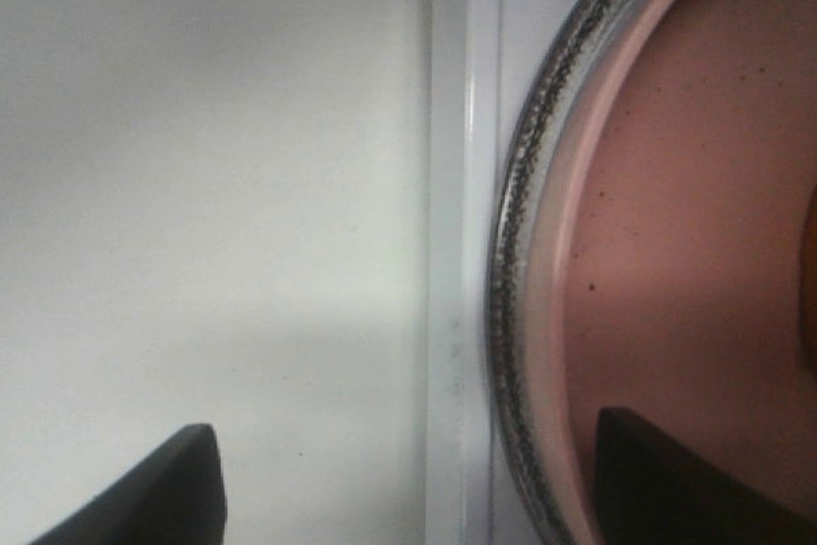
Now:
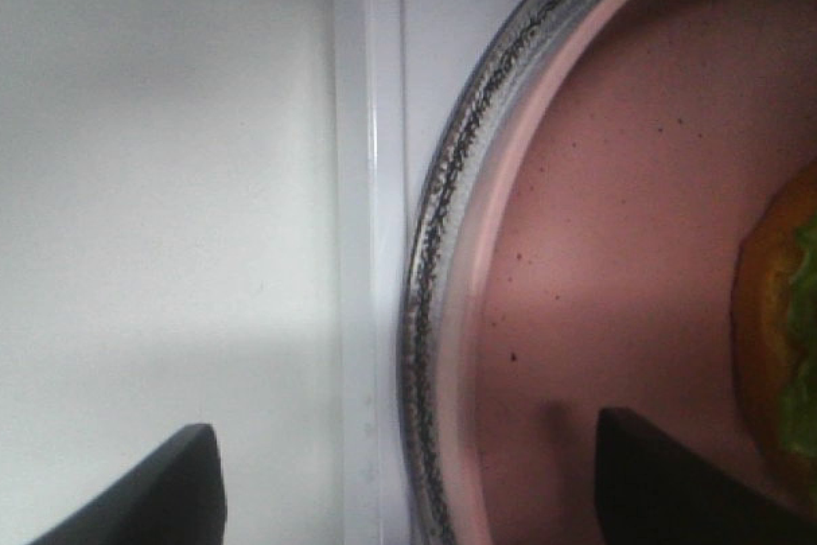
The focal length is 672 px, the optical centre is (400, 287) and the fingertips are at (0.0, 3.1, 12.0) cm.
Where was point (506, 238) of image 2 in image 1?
[593, 181]
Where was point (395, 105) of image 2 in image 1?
[491, 52]
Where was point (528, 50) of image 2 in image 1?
[619, 0]
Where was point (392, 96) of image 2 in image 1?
[489, 43]
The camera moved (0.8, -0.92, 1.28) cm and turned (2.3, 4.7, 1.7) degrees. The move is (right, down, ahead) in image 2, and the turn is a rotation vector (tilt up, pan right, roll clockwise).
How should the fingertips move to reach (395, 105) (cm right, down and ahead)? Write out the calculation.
Same point in image 1: (491, 52)
Lens distortion: small
Corrected for the turn = (491, 52) rotated by (-2.3, -4.7, -1.7) degrees = (428, 82)
Parallax in x = 428 − 395 = 33 px
Pixels from centre = 428 − 400 = 28 px
Depth = (focal length × move right − pixels from centre × move ahead) ÷ parallax = (672 × 0.8 − 28 × 1.28) ÷ 33 = (537.6 − 35.84) ÷ 33 = 501.76 ÷ 33 = 15.2 cm
Right of the camera = (x − centre x) × depth ÷ focal length = (395 − 400) × 15.2 ÷ 672 = -0.1 cm
Down from the camera = (y − centre y) × depth ÷ focal length = (105 − 287) × 15.2 ÷ 672 = -4.1 cm
Offset = (right, down, depth) − fingertips = (-0.1, -4.1, 15.2) − (0.0, 3.1, 12.0) = (-0.1, -7.2, 3.2) cm
Is that point where the fingertips would close? no
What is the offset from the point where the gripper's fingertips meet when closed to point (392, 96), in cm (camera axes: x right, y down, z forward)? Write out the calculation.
Same point in image 1: (489, 43)
Lens distortion: small
Corrected for the turn = (489, 43) rotated by (-2.3, -4.7, -1.7) degrees = (426, 73)
Parallax in x = 426 − 392 = 34 px
Pixels from centre = 426 − 400 = 26 px
Depth = (focal length × move right − pixels from centre × move ahead) ÷ parallax = (672 × 0.8 − 26 × 1.28) ÷ 34 = (537.6 − 33.28) ÷ 34 = 504.32 ÷ 34 = 14.8 cm
Right of the camera = (x − centre x) × depth ÷ focal length = (392 − 400) × 14.8 ÷ 672 = -0.2 cm
Down from the camera = (y − centre y) × depth ÷ focal length = (96 − 287) × 14.8 ÷ 672 = -4.2 cm
Offset = (right, down, depth) − fingertips = (-0.2, -4.2, 14.8) − (0.0, 3.1, 12.0) = (-0.2, -7.3, 2.8) cm
Is that point where the fingertips would close? no
